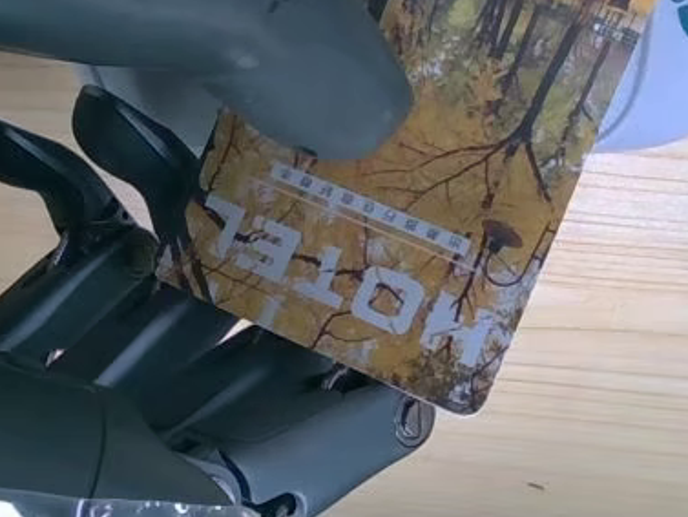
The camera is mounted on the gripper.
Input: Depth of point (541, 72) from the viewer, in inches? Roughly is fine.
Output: approx. 5 inches
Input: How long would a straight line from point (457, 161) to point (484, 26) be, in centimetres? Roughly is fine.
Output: approx. 2 centimetres
